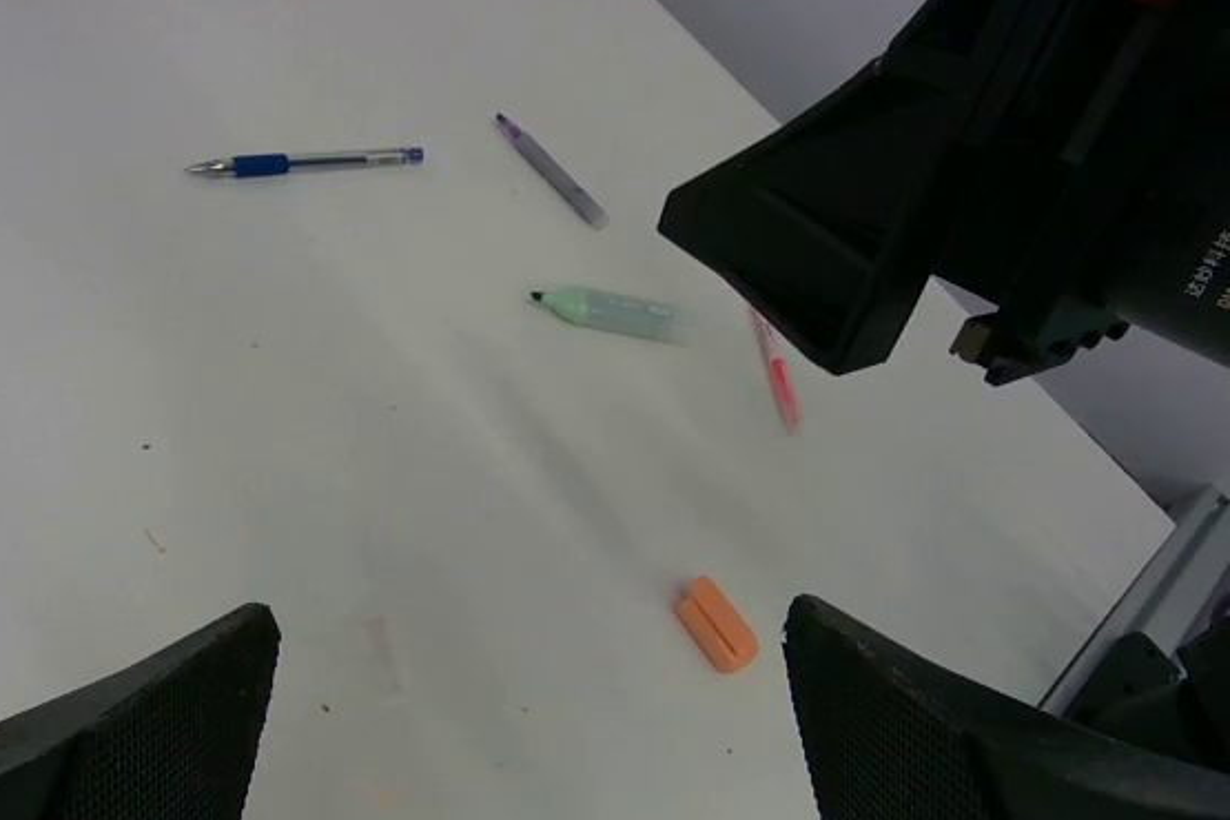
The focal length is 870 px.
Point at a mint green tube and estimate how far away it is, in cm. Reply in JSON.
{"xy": [617, 313], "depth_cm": 49.4}
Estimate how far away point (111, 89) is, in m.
0.466
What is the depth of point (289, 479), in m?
0.384
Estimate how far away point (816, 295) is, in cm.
20.4
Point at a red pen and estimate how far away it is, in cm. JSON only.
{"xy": [779, 375], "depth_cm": 52.9}
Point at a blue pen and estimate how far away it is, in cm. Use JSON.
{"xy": [258, 165], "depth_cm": 46.4}
